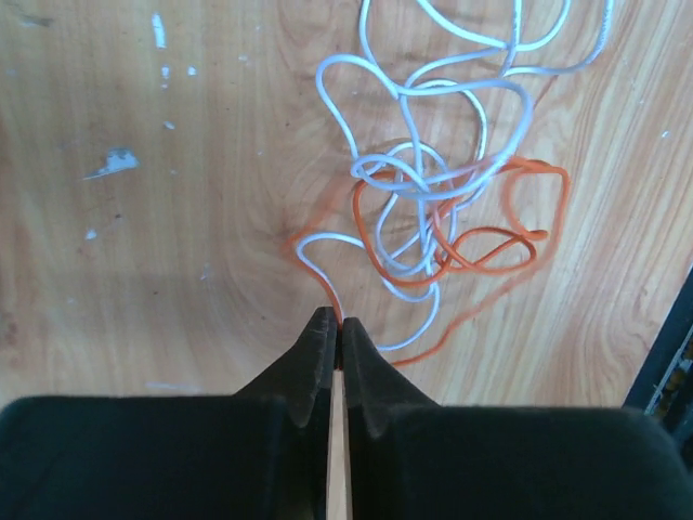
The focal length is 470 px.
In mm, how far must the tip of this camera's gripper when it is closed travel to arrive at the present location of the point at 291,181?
50

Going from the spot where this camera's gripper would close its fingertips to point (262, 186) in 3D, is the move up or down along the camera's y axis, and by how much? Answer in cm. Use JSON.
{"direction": "up", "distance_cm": 4.5}

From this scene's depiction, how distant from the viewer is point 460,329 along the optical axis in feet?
0.643

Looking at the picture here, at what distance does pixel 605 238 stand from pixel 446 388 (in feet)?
0.299

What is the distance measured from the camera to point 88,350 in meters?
0.178

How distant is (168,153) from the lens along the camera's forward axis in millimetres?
149

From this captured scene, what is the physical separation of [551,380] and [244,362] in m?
0.140

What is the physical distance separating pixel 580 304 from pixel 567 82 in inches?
3.63

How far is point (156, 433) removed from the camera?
0.033 metres

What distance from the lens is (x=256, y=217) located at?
0.534 ft

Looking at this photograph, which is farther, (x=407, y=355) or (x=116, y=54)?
(x=407, y=355)

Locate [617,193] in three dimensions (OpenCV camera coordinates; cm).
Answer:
(10.2, -2.5, 17.7)

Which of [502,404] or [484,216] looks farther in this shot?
[502,404]

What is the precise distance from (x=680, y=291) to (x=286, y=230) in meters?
0.189

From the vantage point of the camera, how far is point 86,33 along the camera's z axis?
132 mm

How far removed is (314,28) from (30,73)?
84 millimetres

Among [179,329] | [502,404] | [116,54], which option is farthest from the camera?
[502,404]

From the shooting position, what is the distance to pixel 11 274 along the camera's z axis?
6.31 inches

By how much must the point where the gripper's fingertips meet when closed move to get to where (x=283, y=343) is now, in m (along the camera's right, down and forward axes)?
(-0.023, 0.014, 0.039)

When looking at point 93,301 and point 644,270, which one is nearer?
point 93,301

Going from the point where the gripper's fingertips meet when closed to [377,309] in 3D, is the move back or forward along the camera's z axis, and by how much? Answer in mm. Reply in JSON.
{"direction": "forward", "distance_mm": 37}

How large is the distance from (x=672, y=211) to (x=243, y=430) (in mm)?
204

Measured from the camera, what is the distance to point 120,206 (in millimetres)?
155

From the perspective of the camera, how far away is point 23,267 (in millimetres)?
160

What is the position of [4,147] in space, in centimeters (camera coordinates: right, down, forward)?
(-10.6, -3.5, 14.2)

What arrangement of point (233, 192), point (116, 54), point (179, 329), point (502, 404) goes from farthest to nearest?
point (502, 404)
point (179, 329)
point (233, 192)
point (116, 54)

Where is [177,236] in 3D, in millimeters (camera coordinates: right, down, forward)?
(-59, -8, 162)
